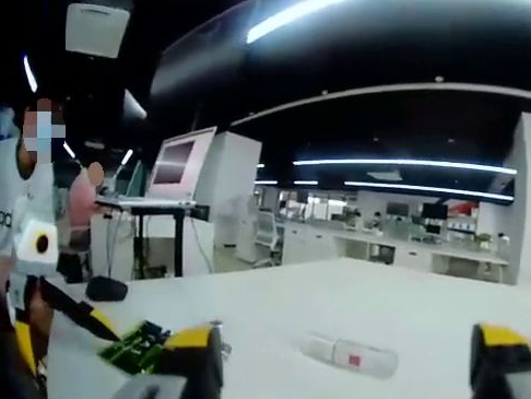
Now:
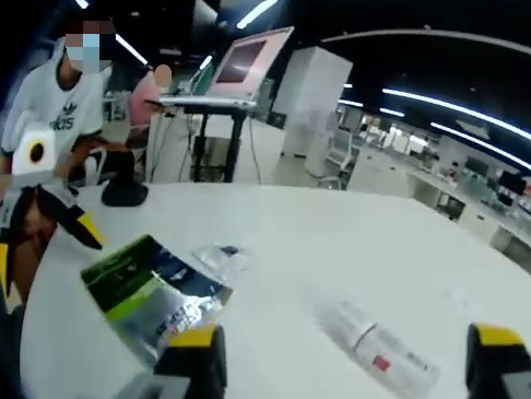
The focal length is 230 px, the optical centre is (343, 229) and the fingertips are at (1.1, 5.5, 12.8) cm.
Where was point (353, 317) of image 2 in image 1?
[324, 339]
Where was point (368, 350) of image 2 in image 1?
[342, 356]
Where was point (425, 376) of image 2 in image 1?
[389, 359]
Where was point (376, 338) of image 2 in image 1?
[344, 346]
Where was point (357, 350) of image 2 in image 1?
[334, 359]
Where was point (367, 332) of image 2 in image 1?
[335, 345]
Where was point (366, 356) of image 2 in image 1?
[342, 360]
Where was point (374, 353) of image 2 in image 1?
[347, 356]
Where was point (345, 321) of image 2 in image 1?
[319, 344]
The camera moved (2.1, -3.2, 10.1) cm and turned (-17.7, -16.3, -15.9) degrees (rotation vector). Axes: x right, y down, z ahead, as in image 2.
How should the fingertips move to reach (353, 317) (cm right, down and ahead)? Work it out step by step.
Match in image 1: (324, 339)
Lens distortion: too large to triangulate
Depth by eye: about 21.0 cm
Right of the camera: about 1.0 cm
Down from the camera: about 8.5 cm
Offset = (right, down, depth) - fingertips = (1.0, 8.5, 21.0) - (1.1, 5.5, 12.8) = (-0.1, 3.0, 8.2) cm
Between the fingers? no
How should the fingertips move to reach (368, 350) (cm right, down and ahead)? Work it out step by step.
Match in image 1: (342, 356)
Lens distortion: noticeable, but triangulation still works here
Without the rotation = (342, 356) rotated by (17.7, 16.3, 15.9) degrees = (382, 281)
Shift in y = 281 - 350 = -69 px
Pixels from centre = 281 - 229 = 52 px
Depth = (focal length * move down - pixels from centre * move ahead) / shift = (230 * (-3.2) - 52 * 10.1) / (-69) = (-736 - 525.2) / (-69) = -1261.2 / (-69) = 18.3 cm
Right of the camera: about 2.2 cm
Down from the camera: about 10.7 cm
Offset = (right, down, depth) - fingertips = (2.2, 10.7, 18.3) - (1.1, 5.5, 12.8) = (1.1, 5.2, 5.5) cm
Between the fingers? no
